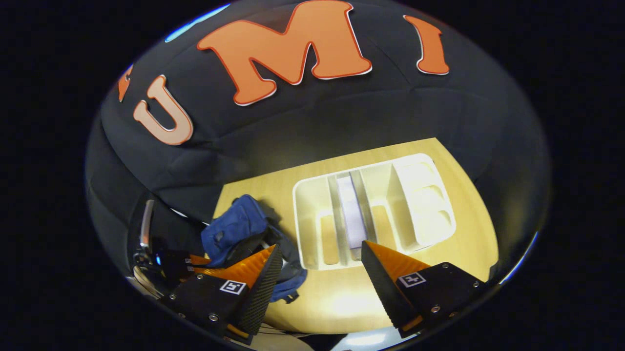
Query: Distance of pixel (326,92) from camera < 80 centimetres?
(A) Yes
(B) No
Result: A
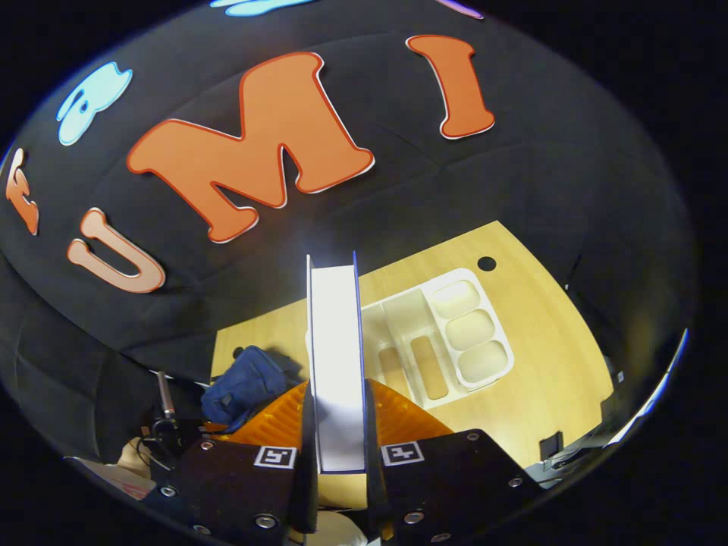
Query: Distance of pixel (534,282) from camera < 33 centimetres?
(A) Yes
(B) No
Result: B
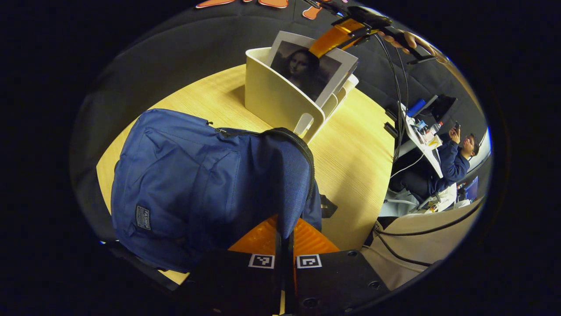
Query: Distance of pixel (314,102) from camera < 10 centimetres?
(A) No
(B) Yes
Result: A
